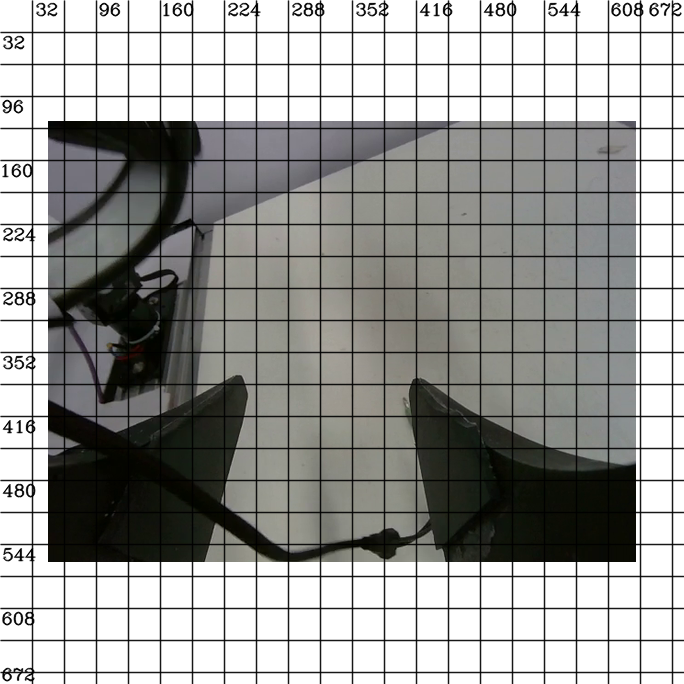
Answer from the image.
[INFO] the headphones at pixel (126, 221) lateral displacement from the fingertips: 8.3 cm to the left
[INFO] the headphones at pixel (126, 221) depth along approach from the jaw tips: 5.0 cm
